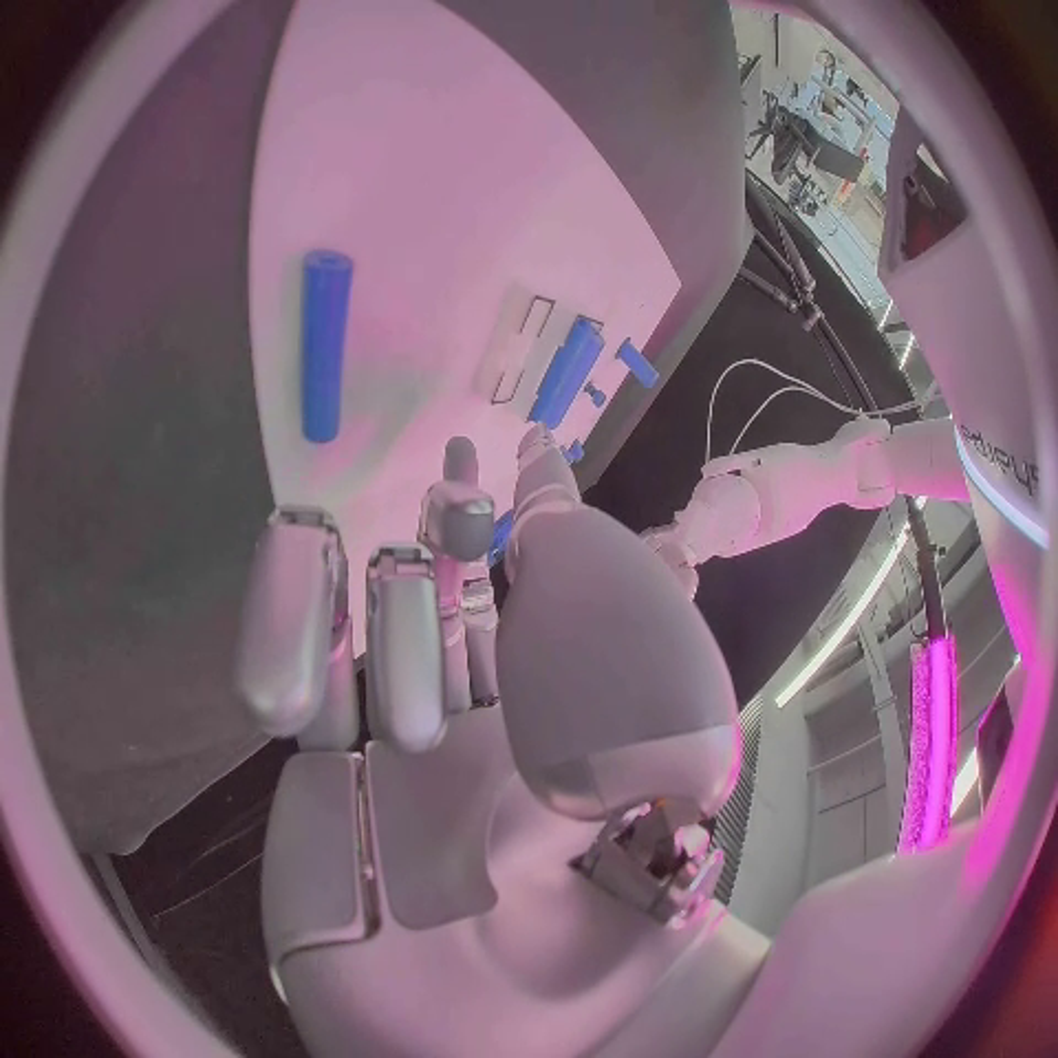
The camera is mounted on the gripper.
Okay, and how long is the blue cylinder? 0.050 m
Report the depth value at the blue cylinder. 0.069 m
